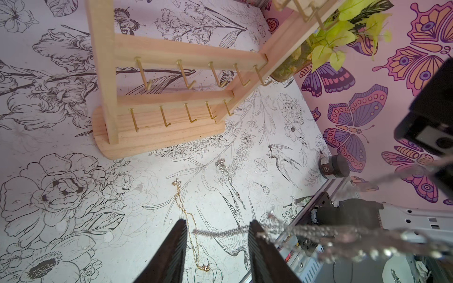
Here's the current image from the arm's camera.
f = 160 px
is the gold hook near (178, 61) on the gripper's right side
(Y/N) N
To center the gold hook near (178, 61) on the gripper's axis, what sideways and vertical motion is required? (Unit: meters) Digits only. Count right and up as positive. -0.042, 0.081
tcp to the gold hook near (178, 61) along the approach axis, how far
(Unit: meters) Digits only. 0.118
